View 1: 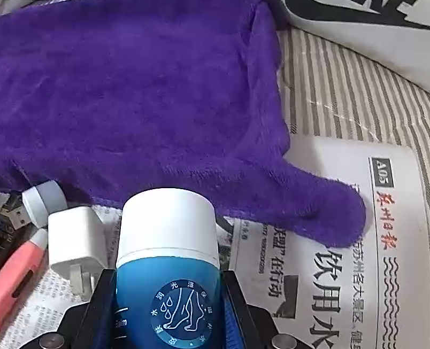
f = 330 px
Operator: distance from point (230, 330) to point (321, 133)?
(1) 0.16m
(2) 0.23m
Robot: 1
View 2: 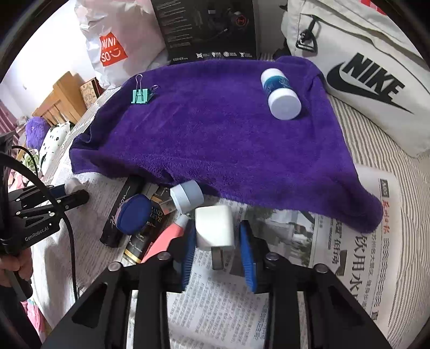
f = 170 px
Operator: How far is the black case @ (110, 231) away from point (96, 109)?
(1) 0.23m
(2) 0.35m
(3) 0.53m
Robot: 2
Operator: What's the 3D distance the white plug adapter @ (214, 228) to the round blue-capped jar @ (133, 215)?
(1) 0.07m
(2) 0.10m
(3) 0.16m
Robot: 1
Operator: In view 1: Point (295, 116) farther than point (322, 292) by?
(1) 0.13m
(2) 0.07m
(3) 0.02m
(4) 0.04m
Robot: 2
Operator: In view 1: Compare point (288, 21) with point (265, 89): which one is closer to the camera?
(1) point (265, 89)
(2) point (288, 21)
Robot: 1
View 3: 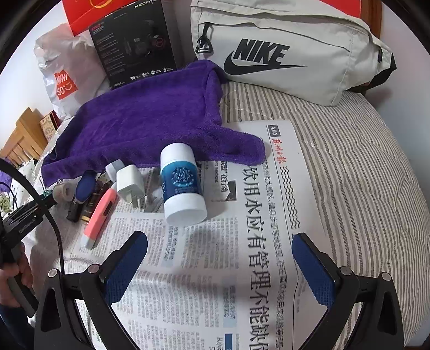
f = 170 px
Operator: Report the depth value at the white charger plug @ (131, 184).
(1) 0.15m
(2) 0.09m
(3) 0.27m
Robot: 1
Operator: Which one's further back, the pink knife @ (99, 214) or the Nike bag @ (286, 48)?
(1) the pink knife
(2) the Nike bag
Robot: 2
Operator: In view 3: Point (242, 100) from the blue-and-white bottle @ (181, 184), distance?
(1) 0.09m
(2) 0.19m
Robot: 2
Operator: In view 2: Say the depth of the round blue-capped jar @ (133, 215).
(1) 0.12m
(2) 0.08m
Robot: 1
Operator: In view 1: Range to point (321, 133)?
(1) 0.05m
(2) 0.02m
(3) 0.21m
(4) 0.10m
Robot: 3
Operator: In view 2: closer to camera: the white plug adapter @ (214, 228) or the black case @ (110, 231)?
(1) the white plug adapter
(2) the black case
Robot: 1
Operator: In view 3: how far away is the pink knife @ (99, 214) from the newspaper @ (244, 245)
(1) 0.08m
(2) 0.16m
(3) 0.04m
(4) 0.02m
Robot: 2
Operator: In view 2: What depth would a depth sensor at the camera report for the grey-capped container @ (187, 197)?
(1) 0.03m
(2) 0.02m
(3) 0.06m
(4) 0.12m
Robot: 4
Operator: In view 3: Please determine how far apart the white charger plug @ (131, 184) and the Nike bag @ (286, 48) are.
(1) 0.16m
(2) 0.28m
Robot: 2
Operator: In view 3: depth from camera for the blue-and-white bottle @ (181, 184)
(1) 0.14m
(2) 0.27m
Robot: 1
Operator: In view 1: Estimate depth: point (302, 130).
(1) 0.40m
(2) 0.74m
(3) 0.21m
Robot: 3
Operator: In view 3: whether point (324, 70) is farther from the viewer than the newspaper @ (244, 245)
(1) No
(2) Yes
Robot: 2
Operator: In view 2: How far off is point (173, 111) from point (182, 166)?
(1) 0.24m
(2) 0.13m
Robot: 2
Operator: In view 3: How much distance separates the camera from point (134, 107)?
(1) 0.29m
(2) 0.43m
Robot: 1
